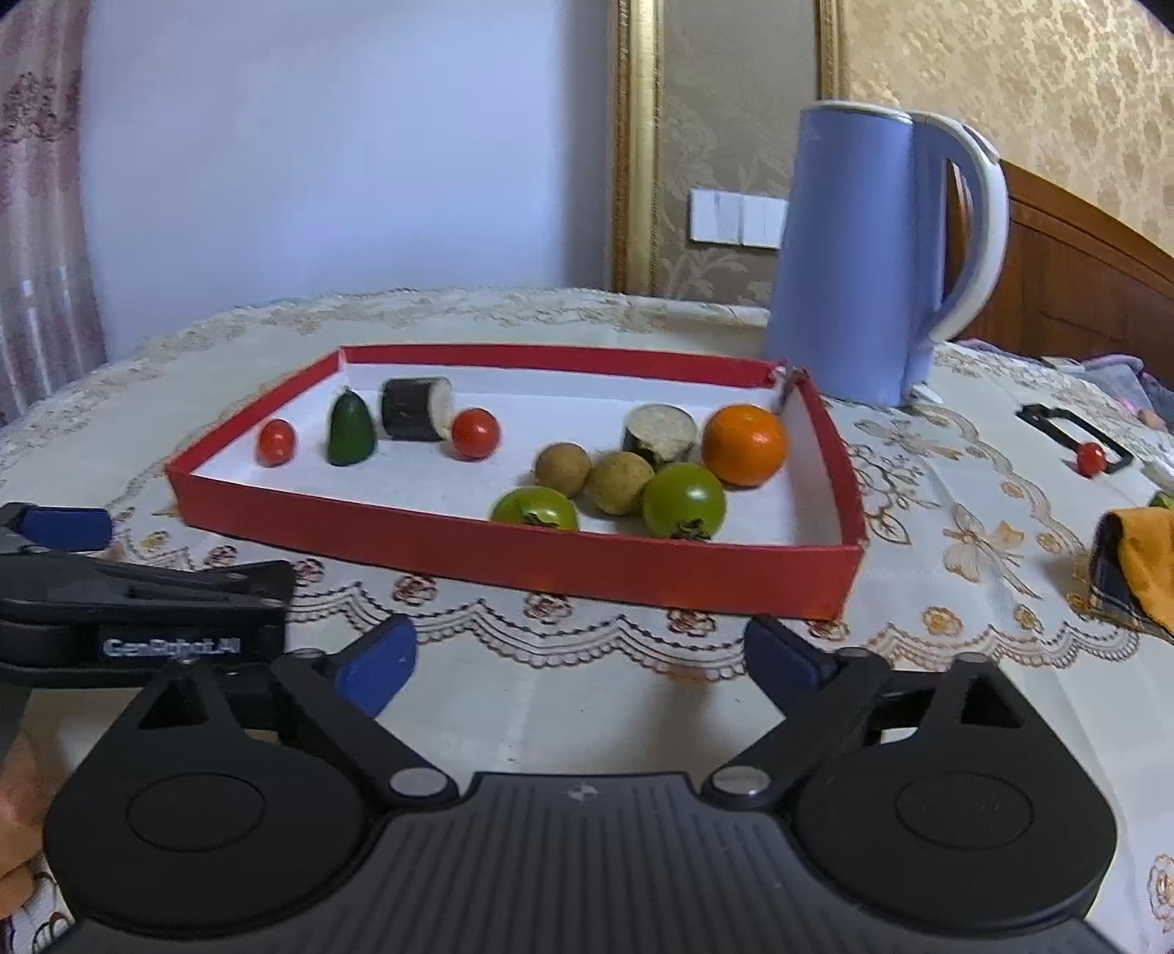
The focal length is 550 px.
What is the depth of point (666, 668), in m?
0.174
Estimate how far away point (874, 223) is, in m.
0.317
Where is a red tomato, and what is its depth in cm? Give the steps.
Location: (475, 428)
Endpoints: (475, 408), (475, 459)
Apparent span = 459 - 408 = 51 px
Actual span ≈ 2.7 cm
Distance from the camera = focal length × actual span / apparent span = 550 × 2.7 / 51 = 29.1 cm
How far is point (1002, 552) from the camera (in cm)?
21.8
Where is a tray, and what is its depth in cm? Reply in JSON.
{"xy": [340, 518], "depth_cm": 20.1}
